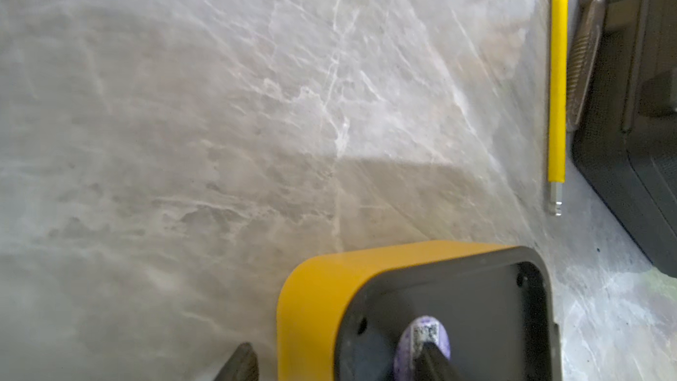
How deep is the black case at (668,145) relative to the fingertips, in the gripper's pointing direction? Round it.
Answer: 11 centimetres
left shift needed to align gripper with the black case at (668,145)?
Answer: No
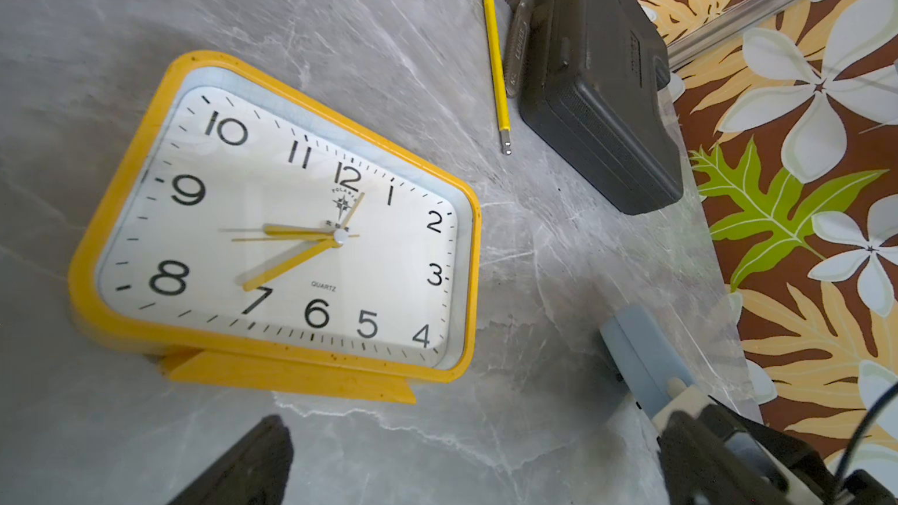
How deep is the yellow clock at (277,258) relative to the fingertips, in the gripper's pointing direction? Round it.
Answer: 7 centimetres
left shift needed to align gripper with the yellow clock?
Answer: Yes
